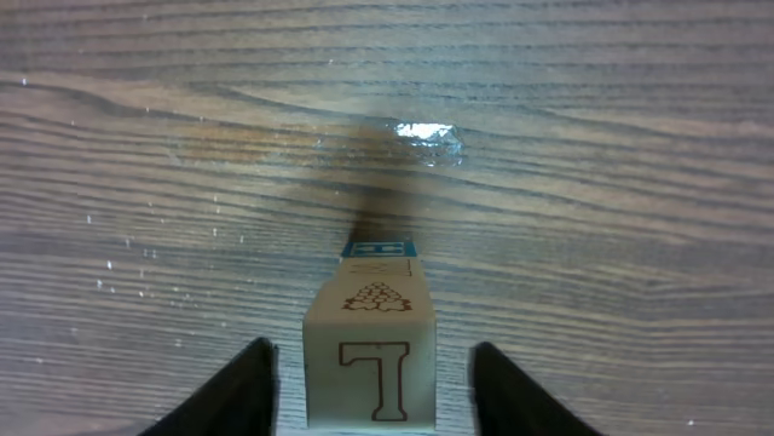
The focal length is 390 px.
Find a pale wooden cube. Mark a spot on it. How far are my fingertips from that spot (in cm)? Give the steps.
Where the fingertips would meet: pixel (382, 360), depth ≈ 9.5 cm
Pale wooden cube: pixel (369, 322), depth ≈ 8.8 cm
Ahead = object depth - fingertip depth = 8.8 - 9.5 = -0.7 cm
Right of the fingertips ≈ -0.3 cm
Down from the fingertips ≈ -1.1 cm
Distance = √(ahead² + right² + down²) = √((-0.7)² + (-0.3)² + (-1.1)²) = 1.3 cm
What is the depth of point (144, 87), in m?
0.172
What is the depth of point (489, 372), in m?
0.079
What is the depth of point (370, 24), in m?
0.167
